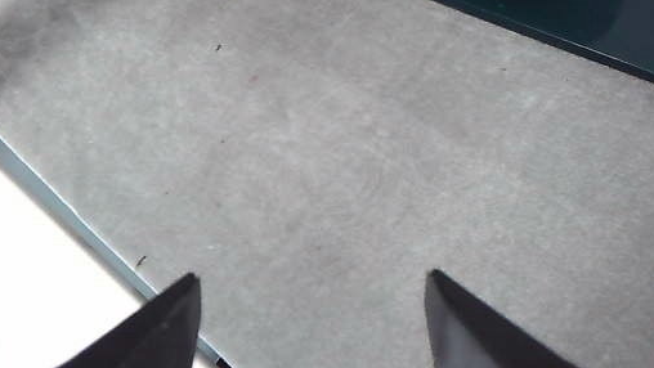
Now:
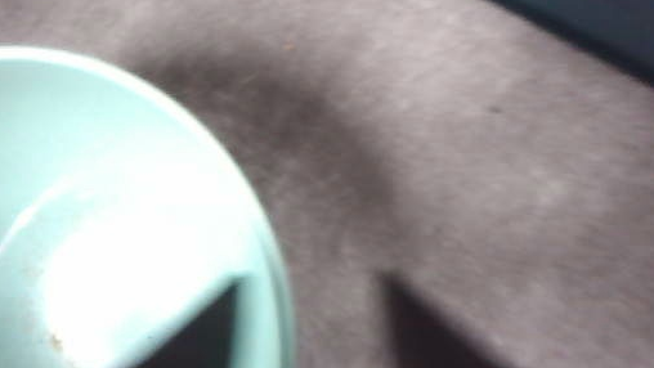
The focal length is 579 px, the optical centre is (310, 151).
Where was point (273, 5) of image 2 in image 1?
[401, 34]
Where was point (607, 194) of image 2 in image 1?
[555, 100]
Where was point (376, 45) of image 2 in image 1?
[448, 46]
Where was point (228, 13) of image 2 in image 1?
[380, 38]
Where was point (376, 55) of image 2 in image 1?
[448, 50]
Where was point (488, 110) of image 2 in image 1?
[500, 69]
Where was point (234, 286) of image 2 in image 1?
on the gripper
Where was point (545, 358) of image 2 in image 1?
[525, 171]
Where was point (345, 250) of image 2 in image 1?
[430, 131]
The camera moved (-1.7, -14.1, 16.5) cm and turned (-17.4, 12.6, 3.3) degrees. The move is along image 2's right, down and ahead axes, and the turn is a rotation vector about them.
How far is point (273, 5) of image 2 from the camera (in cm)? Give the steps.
In image 1: (401, 34)
Lens distortion: small
With the camera's turn undone = (401, 34) rotated by (17.4, -12.6, -3.3) degrees = (262, -168)
Parallax in y = -168 - 5 = -173 px
Pixels from centre = -168 - 151 = -319 px
Depth = (focal length * move down - pixels from centre * move ahead) / parallax = (579 * (-14.1) - (-319) * 16.5) / (-173) = (-8163.9 - (-5263.5)) / (-173) = -2900.4 / (-173) = 16.8 cm
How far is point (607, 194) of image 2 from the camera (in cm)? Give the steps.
In image 1: (555, 100)
Lens distortion: small
With the camera's turn undone = (555, 100) rotated by (17.4, -12.6, -3.3) degrees = (419, -90)
Parallax in y = -90 - 194 = -284 px
Pixels from centre = -90 - 151 = -241 px
Depth = (focal length * move down - pixels from centre * move ahead) / parallax = (579 * (-14.1) - (-241) * 16.5) / (-284) = (-8163.9 - (-3976.5)) / (-284) = -4187.4 / (-284) = 14.7 cm
